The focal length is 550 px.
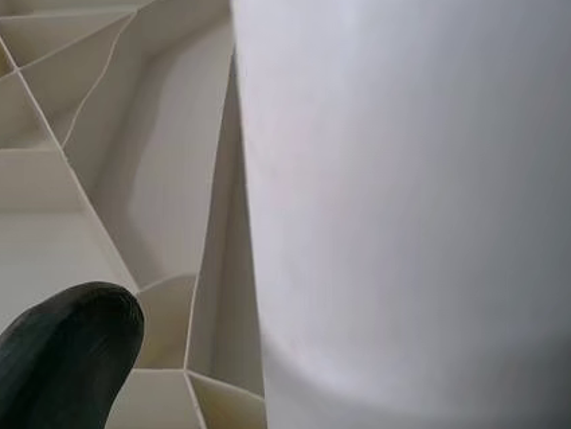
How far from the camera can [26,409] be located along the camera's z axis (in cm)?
6.0

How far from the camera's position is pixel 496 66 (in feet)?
0.184

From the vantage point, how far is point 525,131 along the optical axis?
0.057 metres

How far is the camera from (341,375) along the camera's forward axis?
0.207 feet

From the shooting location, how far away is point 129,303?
0.296ft

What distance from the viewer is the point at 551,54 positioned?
0.055 m

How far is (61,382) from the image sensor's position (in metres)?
0.066

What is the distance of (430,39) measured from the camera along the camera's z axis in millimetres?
57
